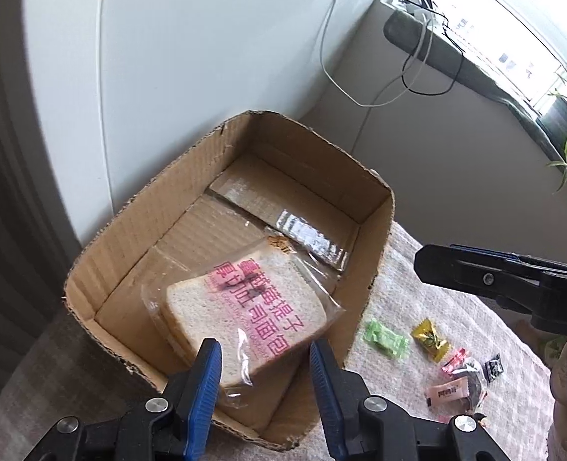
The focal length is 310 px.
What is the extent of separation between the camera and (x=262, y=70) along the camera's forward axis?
11.92 inches

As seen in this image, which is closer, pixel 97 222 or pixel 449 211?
pixel 97 222

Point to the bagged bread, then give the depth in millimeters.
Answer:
(247, 321), 191 millimeters

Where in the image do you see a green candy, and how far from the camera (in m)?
[386,341], 0.266 m

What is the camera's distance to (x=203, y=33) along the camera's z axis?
0.563ft

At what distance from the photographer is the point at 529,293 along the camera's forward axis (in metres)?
0.083

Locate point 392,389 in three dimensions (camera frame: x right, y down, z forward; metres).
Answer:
(0.106, 0.145, 0.246)

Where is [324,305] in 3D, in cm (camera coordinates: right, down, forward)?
(3.1, 5.5, 22.0)

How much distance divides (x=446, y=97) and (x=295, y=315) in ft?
2.010

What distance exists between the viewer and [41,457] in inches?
1.59

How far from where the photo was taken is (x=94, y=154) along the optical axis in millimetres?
144

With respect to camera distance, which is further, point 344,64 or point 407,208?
point 407,208

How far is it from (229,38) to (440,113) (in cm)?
55.7

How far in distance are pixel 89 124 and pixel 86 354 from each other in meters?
0.158

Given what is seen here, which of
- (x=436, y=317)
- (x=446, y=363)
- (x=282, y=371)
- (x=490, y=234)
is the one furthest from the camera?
(x=490, y=234)

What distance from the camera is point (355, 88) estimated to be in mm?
645

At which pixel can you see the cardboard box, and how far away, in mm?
(376, 256), 246 mm

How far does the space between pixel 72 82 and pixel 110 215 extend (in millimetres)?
116

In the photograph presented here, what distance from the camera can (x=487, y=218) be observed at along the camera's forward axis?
0.672m

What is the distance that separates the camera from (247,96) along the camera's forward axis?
315 mm

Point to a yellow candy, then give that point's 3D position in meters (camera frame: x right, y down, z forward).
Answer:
[432,338], at (0.160, 0.109, 0.282)
